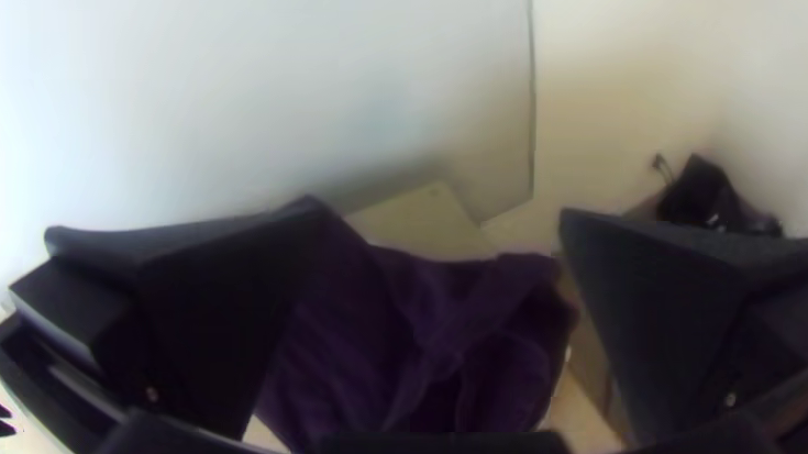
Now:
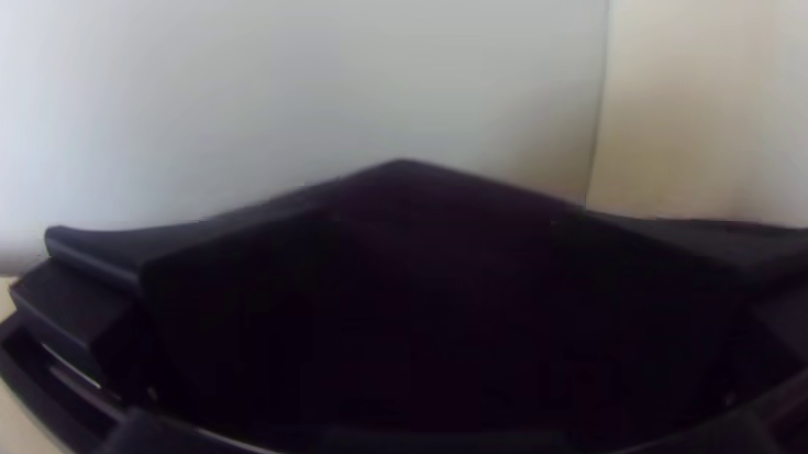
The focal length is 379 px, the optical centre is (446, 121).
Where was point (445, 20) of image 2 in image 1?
[370, 41]
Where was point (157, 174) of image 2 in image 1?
[188, 188]
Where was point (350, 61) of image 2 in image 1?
[302, 87]
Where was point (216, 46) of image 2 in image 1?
[206, 100]
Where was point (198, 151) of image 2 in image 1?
[212, 168]
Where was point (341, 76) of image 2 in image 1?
[299, 99]
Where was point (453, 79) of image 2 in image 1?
[387, 82]
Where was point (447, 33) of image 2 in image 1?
[374, 50]
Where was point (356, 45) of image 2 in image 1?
[304, 76]
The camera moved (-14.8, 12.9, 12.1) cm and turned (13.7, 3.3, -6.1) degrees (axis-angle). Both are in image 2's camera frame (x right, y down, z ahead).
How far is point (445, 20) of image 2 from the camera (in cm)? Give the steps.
Same point in image 1: (370, 41)
Lens distortion: small
With the camera's turn undone = (370, 41) rotated by (-13.7, -3.3, 6.1) degrees = (353, 124)
Disparity in y = 124 - 20 = 104 px
Pixels from centre = 124 - 121 = 3 px
Depth = (focal length * move down - pixels from centre * move ahead) / disparity = (379 * 12.9 - 3 * 12.1) / 104 = (4889.1 - 36.3) / 104 = 4852.8 / 104 = 46.7 cm
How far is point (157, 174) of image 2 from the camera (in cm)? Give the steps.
Same point in image 1: (188, 188)
Lens distortion: too large to triangulate
Depth by eye ≈ 37.6 cm
